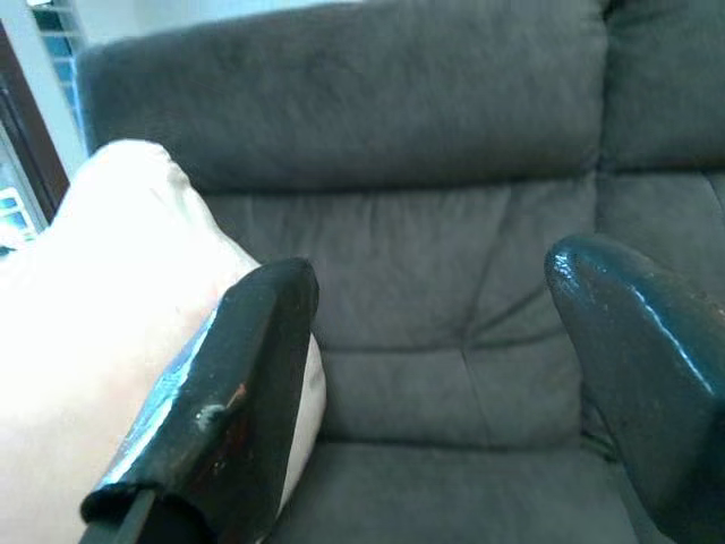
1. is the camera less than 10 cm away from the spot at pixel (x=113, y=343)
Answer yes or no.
no
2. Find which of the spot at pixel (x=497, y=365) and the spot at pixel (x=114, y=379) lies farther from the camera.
The spot at pixel (x=497, y=365), it's more distant.
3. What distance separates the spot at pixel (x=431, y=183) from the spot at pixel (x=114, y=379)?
Roughly 37.6 cm in a straight line.
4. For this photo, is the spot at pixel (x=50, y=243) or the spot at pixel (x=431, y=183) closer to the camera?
Going with the spot at pixel (x=50, y=243).
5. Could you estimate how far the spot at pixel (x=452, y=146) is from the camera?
Around 50.2 cm.
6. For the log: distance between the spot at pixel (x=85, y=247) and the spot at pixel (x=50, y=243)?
Straight line: 2.7 cm.
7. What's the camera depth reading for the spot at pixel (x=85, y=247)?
It's roughly 35.2 cm from the lens.
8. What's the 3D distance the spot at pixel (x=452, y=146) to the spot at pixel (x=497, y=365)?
Approximately 25.6 cm.
